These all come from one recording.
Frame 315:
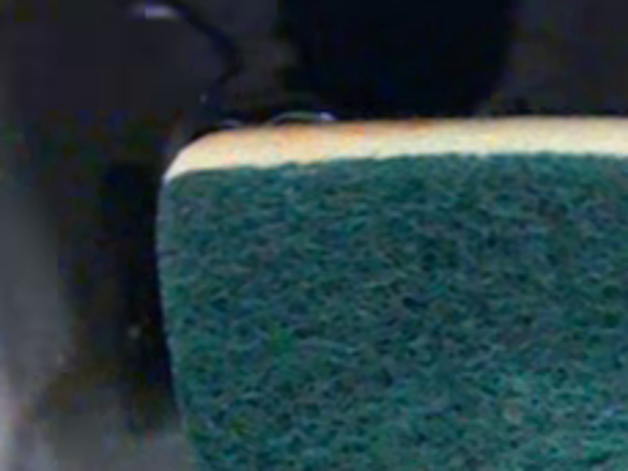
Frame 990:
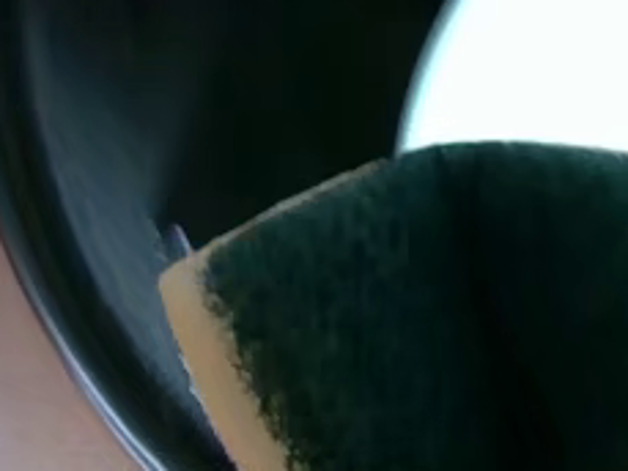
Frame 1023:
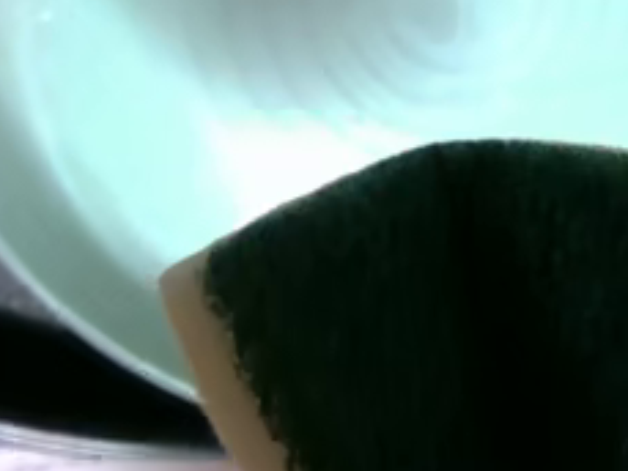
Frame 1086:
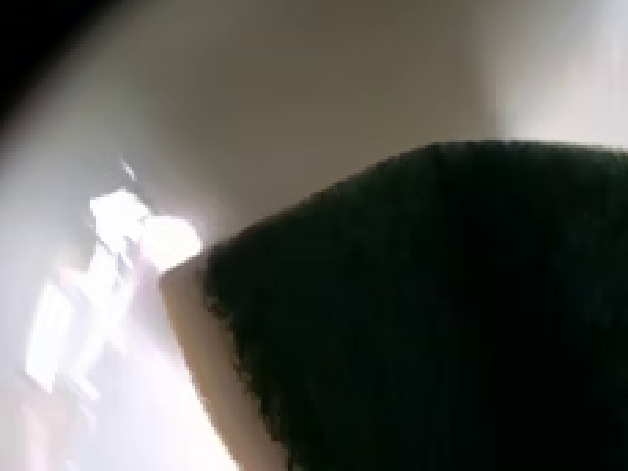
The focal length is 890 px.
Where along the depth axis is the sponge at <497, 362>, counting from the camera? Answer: 0.073 meters.
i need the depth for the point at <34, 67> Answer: 0.106 meters.
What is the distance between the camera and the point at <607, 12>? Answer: 0.121 meters.
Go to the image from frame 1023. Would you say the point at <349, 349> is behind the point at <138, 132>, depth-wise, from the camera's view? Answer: No.
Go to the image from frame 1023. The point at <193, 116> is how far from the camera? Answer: 0.177 meters.
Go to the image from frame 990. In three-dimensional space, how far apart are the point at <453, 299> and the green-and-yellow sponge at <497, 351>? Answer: 0.006 meters.
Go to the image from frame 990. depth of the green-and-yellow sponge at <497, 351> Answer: 0.074 meters.
